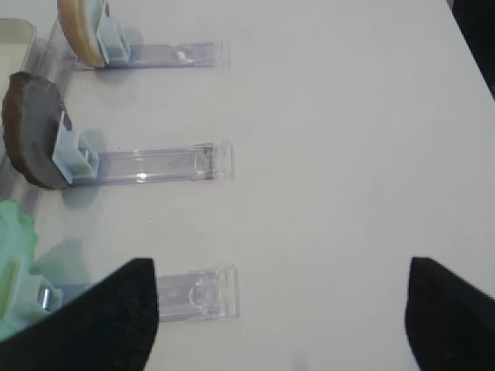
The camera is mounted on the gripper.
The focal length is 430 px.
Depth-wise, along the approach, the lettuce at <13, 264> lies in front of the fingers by 14 centimetres.
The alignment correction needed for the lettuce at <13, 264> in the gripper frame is 18 centimetres to the left and 8 centimetres down.
